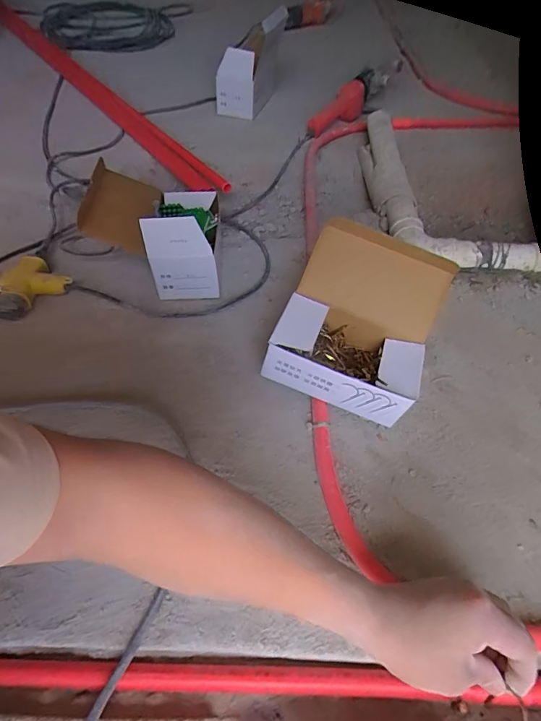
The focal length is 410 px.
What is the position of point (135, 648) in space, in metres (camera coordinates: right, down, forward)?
(-0.123, 0.264, 0.374)

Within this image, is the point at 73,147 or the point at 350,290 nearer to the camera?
the point at 350,290

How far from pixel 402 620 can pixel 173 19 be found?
1.552 metres

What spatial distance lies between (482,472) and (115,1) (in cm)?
158.4

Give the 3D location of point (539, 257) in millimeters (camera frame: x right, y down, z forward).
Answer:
(435, -166, 660)

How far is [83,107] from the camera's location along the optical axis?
3.243ft

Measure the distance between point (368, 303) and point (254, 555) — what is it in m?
0.344

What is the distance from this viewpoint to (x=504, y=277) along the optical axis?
0.691m

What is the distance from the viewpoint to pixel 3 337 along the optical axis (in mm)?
606

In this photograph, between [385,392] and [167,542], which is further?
[385,392]

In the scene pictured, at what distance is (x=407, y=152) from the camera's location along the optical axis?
0.874 metres

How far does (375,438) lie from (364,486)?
0.219ft

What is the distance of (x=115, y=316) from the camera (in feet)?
2.083

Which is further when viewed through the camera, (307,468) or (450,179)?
(450,179)

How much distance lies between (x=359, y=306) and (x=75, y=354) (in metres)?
0.404

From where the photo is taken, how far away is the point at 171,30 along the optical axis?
1.257m

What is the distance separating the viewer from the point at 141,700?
0.374 metres

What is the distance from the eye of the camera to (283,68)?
3.606 ft

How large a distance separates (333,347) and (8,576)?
43.9 cm

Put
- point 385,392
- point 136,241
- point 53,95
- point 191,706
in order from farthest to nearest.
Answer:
point 53,95
point 136,241
point 385,392
point 191,706

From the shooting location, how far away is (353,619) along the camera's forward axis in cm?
31.4

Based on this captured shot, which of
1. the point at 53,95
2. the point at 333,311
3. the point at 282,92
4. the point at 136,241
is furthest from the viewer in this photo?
the point at 282,92

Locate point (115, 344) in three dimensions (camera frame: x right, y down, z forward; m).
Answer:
(-0.227, -0.023, 0.599)
